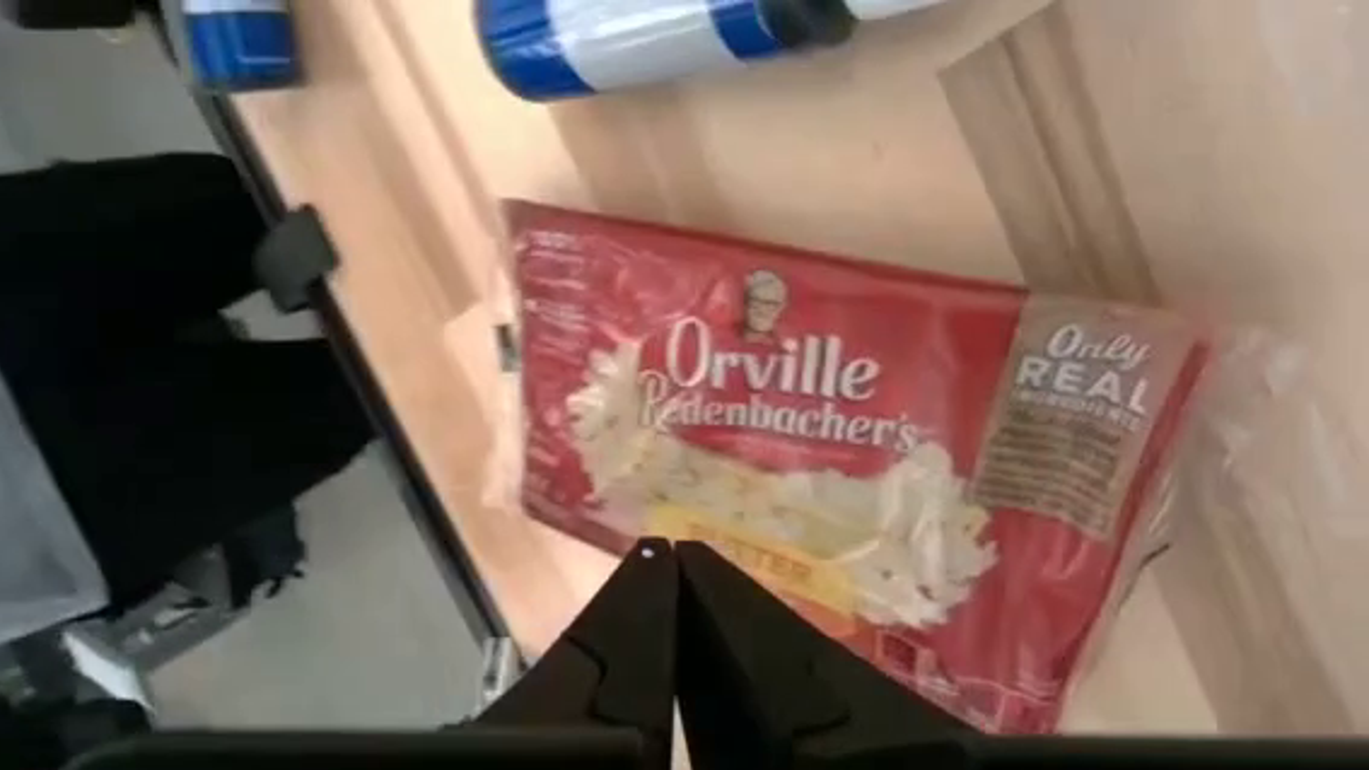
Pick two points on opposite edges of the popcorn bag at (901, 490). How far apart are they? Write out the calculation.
True size: about 15.8 cm
Endpoints: (524, 426), (1135, 530)
Size in pixels = sqrt((1135 - 524)^2 + (530 - 426)^2) = 620 px
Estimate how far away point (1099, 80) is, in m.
0.136
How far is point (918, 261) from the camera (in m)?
0.168
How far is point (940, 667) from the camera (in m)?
0.180
